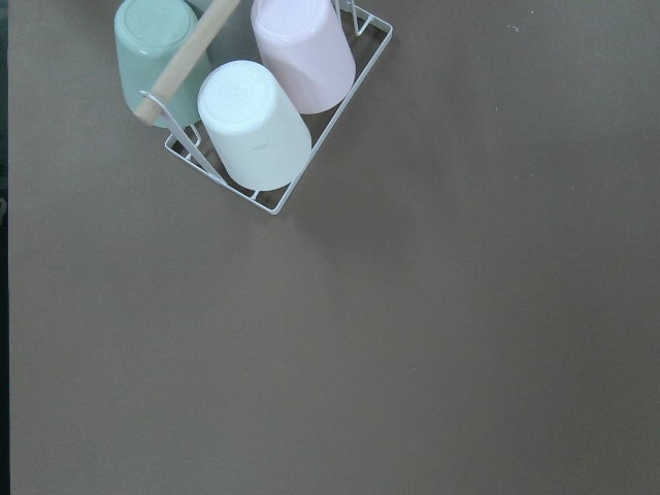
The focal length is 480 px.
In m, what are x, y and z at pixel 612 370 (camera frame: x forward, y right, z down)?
(0.442, 0.260, 0.111)

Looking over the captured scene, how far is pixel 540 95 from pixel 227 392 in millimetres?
428

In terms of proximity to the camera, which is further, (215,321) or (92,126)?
(92,126)

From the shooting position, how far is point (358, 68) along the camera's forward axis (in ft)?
1.64

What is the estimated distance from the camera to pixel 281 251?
0.47m

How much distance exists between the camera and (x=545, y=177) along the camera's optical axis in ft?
1.55

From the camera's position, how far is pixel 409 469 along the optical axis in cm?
43.6

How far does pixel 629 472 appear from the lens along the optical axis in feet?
1.40

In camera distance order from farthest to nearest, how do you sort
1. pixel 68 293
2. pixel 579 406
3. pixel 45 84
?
1. pixel 45 84
2. pixel 68 293
3. pixel 579 406

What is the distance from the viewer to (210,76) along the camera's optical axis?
33.1cm

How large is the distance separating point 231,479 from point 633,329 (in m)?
0.40

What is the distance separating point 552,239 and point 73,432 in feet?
1.61

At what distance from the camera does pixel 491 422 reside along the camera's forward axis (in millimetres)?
439

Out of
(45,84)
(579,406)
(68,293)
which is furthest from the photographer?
(45,84)

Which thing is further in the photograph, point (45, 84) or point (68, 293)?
point (45, 84)

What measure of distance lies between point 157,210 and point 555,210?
0.39 metres

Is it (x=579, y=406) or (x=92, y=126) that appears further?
(x=92, y=126)

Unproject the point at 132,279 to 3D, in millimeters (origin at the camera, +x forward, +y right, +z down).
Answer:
(473, -195, 29)

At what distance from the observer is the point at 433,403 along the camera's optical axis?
0.44 meters

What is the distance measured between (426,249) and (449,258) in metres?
0.02

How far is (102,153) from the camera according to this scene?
0.49m

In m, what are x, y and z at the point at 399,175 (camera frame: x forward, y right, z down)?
(0.479, 0.069, -0.074)

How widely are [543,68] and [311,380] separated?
391mm
